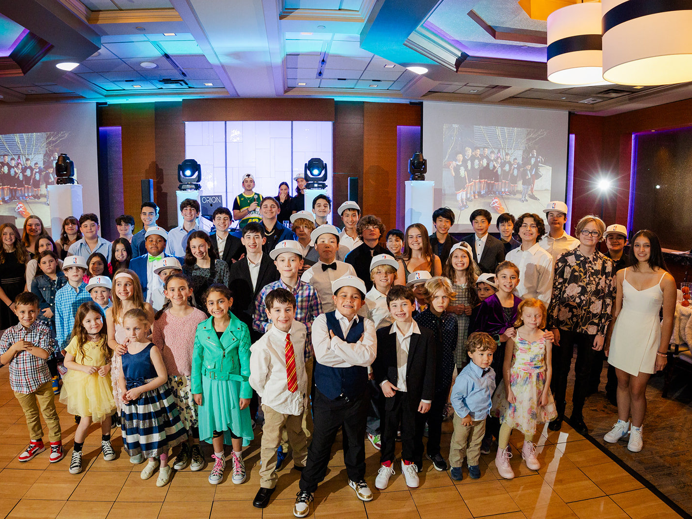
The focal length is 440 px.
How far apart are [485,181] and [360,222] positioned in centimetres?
528

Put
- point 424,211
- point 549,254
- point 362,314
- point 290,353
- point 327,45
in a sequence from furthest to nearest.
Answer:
point 424,211
point 327,45
point 549,254
point 362,314
point 290,353

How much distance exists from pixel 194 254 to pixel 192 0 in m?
2.42

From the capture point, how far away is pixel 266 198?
4140 millimetres

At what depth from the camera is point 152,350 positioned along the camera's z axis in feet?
8.56

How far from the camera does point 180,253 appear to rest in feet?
14.5

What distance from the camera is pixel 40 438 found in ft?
9.73

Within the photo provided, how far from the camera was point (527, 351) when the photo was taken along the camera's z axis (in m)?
2.82

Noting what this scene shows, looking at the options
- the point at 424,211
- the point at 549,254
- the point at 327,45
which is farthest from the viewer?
the point at 424,211

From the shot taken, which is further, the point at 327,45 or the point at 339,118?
the point at 339,118

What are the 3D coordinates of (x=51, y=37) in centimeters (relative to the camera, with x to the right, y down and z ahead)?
(-314, -237, 459)

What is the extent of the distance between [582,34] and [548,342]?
1763mm

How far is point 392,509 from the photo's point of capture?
251 cm

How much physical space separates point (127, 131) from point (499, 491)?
8.26m

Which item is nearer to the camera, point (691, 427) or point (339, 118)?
point (691, 427)

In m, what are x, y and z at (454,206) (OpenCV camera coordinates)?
(2.06, -1.02, 8.43)

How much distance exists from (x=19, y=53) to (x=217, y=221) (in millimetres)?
4195

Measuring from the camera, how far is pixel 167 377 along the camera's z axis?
2697 millimetres

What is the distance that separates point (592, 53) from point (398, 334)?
1.74 meters

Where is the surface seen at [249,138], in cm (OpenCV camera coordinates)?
(-180, -225, 807)

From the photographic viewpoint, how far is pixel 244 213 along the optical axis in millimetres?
5551

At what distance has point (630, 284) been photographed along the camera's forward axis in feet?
10.3

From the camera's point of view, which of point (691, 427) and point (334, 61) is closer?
point (691, 427)
